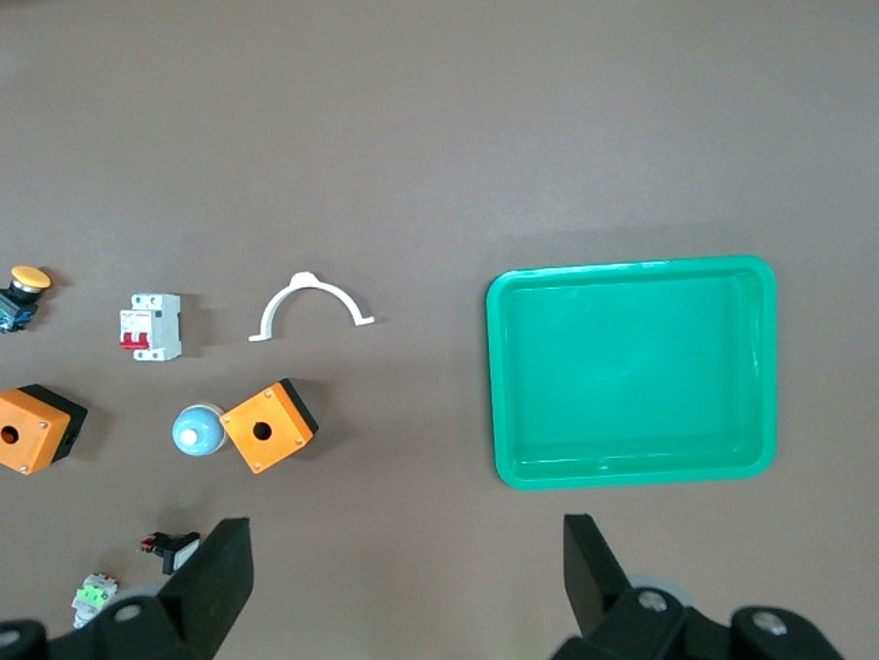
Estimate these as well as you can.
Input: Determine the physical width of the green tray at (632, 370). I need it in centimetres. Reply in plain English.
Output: For the green tray at (632, 370), the width is 33.0 centimetres.
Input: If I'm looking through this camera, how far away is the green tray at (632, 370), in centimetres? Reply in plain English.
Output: Measured from the camera, the green tray at (632, 370) is 64.3 centimetres away.
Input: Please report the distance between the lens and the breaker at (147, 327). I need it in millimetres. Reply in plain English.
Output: From the lens, the breaker at (147, 327) is about 592 millimetres away.
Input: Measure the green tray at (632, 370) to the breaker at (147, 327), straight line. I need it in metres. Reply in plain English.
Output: The distance from the green tray at (632, 370) to the breaker at (147, 327) is 0.565 metres.
